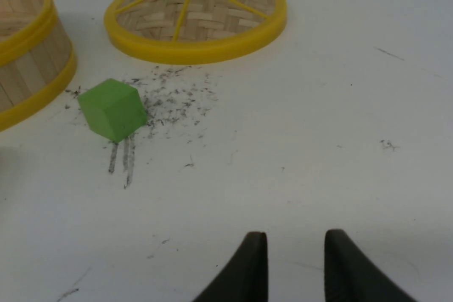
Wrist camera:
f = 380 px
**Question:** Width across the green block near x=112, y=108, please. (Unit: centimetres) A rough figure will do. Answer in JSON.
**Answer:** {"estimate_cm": 4}

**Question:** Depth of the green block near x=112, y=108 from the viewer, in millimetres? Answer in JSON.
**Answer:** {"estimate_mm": 277}

